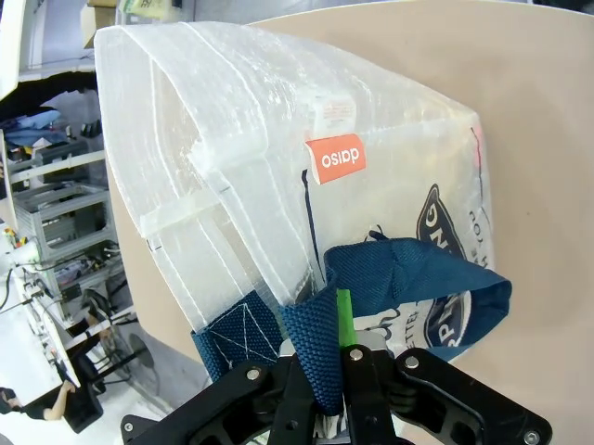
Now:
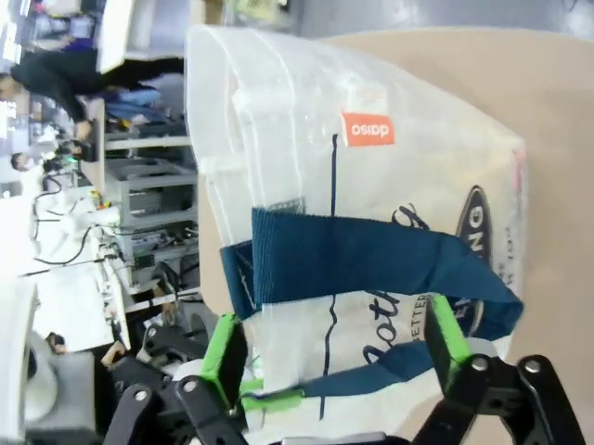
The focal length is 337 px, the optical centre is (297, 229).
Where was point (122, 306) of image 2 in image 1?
[61, 343]
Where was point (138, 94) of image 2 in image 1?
[36, 117]
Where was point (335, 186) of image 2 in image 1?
moved
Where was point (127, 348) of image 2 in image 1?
[77, 385]
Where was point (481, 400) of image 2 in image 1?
on the gripper
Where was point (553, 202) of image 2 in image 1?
[515, 171]
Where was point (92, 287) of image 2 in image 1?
[27, 331]
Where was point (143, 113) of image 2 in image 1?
[44, 136]
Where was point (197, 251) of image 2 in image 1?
[120, 271]
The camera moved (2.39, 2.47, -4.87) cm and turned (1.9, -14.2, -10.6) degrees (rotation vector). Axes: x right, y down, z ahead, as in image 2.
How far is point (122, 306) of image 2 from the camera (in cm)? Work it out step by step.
Match in image 1: (61, 343)
Lens distortion: too large to triangulate
Estimated depth ≈ 241.1 cm
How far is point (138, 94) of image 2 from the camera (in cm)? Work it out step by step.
Match in image 1: (36, 117)
Lens distortion: too large to triangulate
Estimated depth ≈ 280.8 cm
